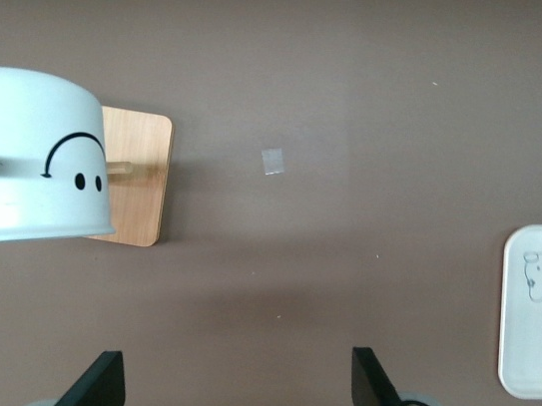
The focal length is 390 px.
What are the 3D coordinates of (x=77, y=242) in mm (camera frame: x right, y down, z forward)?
(-241, 50, 474)

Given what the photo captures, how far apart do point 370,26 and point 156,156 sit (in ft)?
0.979

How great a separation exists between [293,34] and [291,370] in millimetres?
415

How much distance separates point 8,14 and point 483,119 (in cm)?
58.4

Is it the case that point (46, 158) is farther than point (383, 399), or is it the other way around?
point (46, 158)

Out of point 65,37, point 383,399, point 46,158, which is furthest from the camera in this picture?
point 65,37

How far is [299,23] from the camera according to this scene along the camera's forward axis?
1.518 feet

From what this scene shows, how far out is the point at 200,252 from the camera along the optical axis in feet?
1.565

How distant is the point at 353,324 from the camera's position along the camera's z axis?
48.5 centimetres

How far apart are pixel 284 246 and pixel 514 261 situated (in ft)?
0.940

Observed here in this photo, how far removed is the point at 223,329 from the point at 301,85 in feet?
1.039

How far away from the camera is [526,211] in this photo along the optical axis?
0.481 meters

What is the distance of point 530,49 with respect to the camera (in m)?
0.470

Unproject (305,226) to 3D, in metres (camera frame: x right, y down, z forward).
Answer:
(0.043, 0.030, 0.477)

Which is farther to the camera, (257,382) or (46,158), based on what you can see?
(257,382)

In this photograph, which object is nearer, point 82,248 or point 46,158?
point 46,158

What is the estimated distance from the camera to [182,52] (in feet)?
1.517

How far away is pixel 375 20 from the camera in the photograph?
464mm

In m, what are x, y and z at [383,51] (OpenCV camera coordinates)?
(0.135, -0.181, 0.466)

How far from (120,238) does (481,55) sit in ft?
1.604

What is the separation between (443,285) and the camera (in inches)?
19.06

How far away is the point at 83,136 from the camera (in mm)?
213

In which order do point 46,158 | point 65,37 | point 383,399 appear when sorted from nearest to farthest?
1. point 383,399
2. point 46,158
3. point 65,37
